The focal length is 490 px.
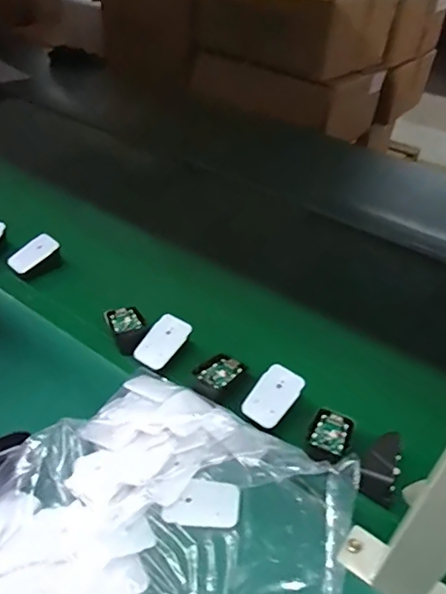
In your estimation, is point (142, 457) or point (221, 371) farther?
point (221, 371)

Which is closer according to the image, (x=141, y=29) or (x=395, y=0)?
(x=395, y=0)

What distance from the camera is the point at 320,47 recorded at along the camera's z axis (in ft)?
4.60

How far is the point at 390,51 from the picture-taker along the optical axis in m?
1.67

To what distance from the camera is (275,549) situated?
17.32 inches

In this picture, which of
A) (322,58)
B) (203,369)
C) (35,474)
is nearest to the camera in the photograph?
(35,474)

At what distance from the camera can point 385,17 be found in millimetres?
1519

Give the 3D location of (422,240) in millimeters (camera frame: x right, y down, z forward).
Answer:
(333, -94, 821)

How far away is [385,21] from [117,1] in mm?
943

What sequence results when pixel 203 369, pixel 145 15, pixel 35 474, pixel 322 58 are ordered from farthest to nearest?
pixel 145 15
pixel 322 58
pixel 203 369
pixel 35 474

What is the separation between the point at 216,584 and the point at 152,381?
21.5cm

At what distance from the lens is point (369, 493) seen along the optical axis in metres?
0.49

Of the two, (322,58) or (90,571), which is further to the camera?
(322,58)

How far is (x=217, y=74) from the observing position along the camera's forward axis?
1.61m

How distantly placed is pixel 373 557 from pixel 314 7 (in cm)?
135.5

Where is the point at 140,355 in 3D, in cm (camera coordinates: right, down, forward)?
(-9.8, 7.0, 58.9)

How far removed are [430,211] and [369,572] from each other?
34.43 inches

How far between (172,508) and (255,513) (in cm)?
7.7

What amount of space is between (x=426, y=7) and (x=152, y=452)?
1.83m

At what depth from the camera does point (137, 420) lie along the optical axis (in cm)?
49.1

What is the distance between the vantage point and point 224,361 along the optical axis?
58.9 centimetres

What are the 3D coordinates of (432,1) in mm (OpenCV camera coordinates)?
(717, -1017, 1686)

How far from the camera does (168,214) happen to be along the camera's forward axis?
1.76 metres
